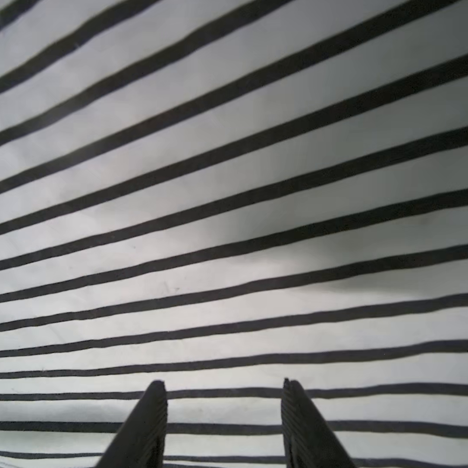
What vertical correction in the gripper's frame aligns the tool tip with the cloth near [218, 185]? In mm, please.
Move 51 millimetres up.
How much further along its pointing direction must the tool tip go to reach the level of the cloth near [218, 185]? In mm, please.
49 millimetres along the approach axis.
